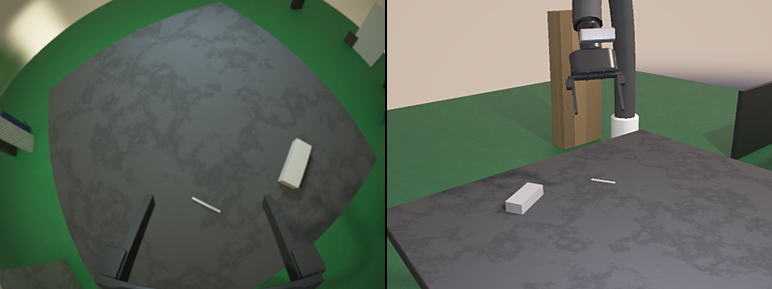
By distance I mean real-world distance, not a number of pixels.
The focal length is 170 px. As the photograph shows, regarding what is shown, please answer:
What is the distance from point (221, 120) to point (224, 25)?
35.3cm

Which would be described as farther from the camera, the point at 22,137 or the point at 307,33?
the point at 307,33

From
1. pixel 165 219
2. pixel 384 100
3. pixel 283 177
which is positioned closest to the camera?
pixel 283 177

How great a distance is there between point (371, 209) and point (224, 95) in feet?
5.984

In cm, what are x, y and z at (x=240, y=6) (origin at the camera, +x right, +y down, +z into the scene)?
(67.0, -211.1, 186.4)

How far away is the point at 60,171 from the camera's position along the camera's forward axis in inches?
13.73

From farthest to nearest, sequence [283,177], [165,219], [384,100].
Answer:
[384,100] → [165,219] → [283,177]

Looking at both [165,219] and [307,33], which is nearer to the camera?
[165,219]

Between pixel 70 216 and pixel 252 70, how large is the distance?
575 millimetres

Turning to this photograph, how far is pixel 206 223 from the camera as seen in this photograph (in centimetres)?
28.0

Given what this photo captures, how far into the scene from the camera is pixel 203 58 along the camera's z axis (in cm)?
39.8

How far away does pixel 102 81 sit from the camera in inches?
16.51

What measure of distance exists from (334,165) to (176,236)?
0.364 m

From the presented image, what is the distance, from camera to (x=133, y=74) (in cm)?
41.0

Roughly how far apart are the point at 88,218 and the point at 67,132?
238mm

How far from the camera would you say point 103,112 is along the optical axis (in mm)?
383

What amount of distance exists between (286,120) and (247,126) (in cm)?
9.2

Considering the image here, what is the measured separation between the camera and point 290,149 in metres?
0.299

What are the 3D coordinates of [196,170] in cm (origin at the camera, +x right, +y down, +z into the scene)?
(0.7, 4.8, 31.2)

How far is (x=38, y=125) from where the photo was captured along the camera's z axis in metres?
1.598

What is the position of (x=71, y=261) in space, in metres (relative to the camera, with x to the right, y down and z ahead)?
(-1.199, 1.125, 1.049)

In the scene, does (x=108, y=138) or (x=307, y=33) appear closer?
(x=108, y=138)

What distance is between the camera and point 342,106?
31.0 cm
